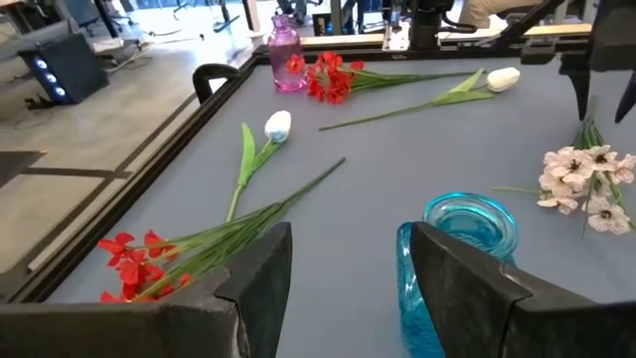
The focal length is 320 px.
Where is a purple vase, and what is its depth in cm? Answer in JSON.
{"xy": [283, 41], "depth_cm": 55.6}
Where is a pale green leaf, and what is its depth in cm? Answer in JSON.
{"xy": [248, 138], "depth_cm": 44.5}
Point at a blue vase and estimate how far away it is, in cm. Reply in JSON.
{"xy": [464, 214], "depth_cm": 17.4}
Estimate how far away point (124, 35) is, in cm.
446.7
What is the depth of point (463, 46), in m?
0.63
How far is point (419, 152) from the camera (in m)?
0.42
